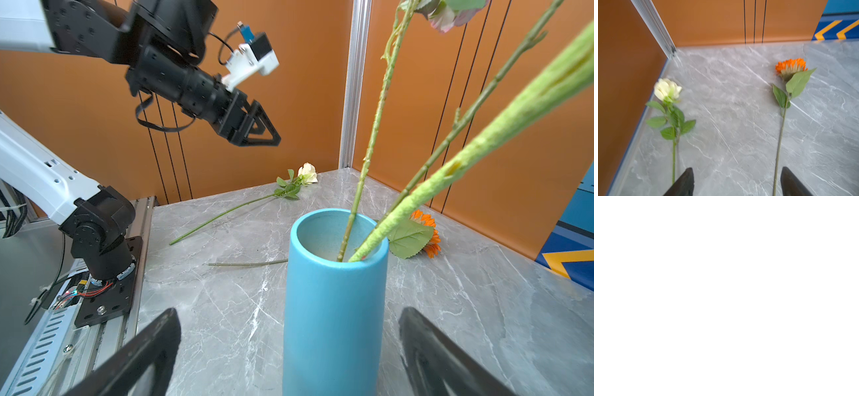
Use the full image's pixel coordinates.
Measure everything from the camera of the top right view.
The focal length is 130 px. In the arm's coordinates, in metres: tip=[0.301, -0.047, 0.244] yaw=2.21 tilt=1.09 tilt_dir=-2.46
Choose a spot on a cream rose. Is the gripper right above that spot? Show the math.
Cream rose: pixel (676, 118)
Spot straight below the gripper: (745, 191)
Error right in the picture ≈ -0.193 m
Error up in the picture ≈ 0.166 m
Picture right, in the arm's axes = (cos(yaw), sin(yaw)) = (cos(2.21), sin(2.21)) = (-0.597, 0.803)
Picture up, in the arm's axes = (-sin(yaw), cos(yaw)) = (-0.803, -0.597)
Move = error right · picture right + error up · picture up = -0.193 · (-0.597, 0.803) + 0.166 · (-0.803, -0.597) = (-0.018, -0.254) m
New position = tip + move = (0.301, -0.047) + (-0.018, -0.254) = (0.283, -0.301) m
Distance to move = √((-0.018)² + (-0.254)²) = 0.255 m
Lined up (within 0.02 m)? 0.255 ≥ 0.02, so no
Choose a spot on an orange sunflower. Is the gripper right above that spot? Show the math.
Orange sunflower: pixel (797, 82)
Spot straight below the gripper: (745, 191)
Error right in the picture ≈ 0.155 m
Error up in the picture ≈ 0.229 m
Picture right, in the arm's axes = (cos(yaw), sin(yaw)) = (cos(2.21), sin(2.21)) = (-0.597, 0.803)
Picture up, in the arm's axes = (-sin(yaw), cos(yaw)) = (-0.803, -0.597)
Move = error right · picture right + error up · picture up = 0.155 · (-0.597, 0.803) + 0.229 · (-0.803, -0.597) = (-0.276, -0.012) m
New position = tip + move = (0.301, -0.047) + (-0.276, -0.012) = (0.025, -0.059) m
Distance to move = √((-0.276)² + (-0.012)²) = 0.276 m
Lined up (within 0.02 m)? 0.276 ≥ 0.02, so no
